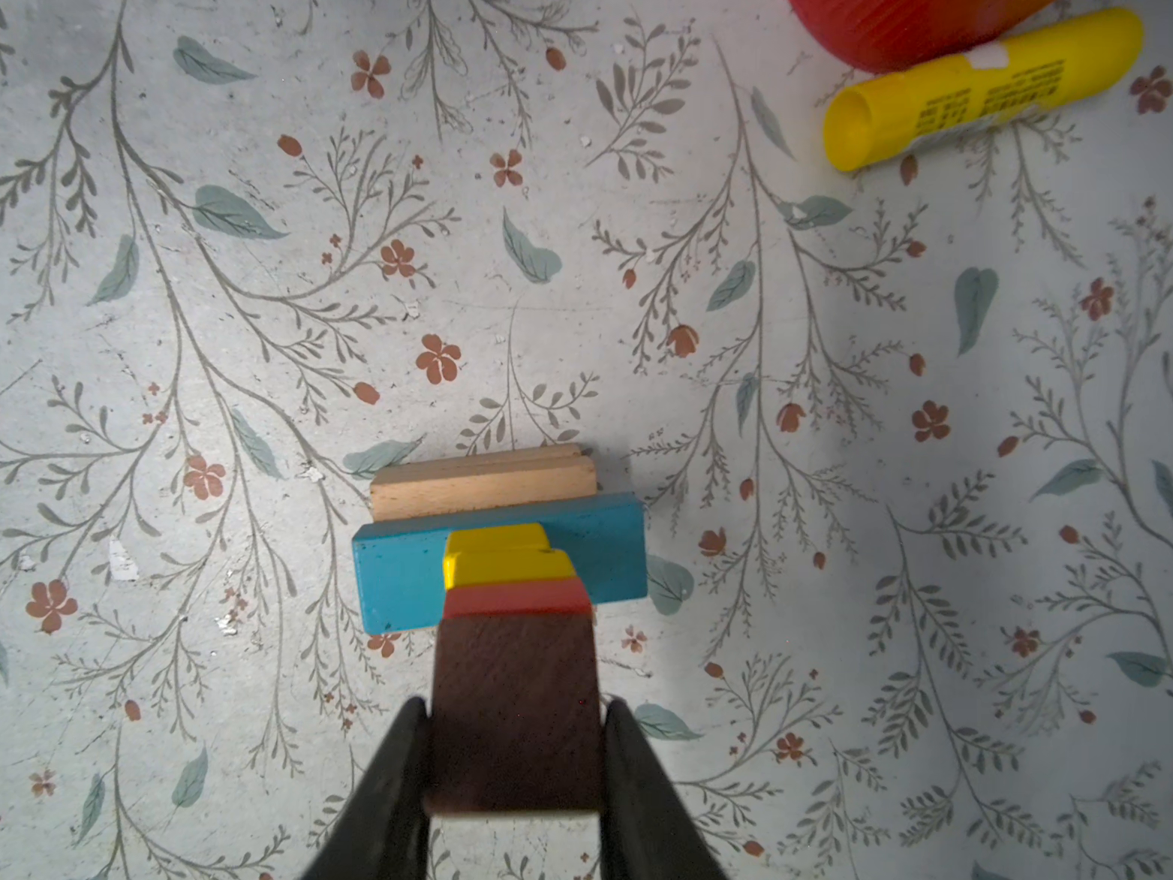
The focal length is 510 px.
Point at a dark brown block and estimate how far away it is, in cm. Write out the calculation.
Pixel: (516, 748)
Edge pixels: (430, 715), (599, 711)
Apparent size = √((599 − 430)² + (715 − 711)²) = 169 px
Real size ≈ 3.0 cm
Distance from the camera = focal length × real size / apparent size = 510 × 3.0 / 169 = 9.1 cm
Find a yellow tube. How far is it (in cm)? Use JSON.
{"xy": [1042, 70], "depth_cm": 16.6}
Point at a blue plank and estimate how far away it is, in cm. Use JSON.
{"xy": [591, 527], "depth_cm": 15.6}
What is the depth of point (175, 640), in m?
0.20
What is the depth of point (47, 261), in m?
0.17
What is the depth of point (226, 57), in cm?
17.1
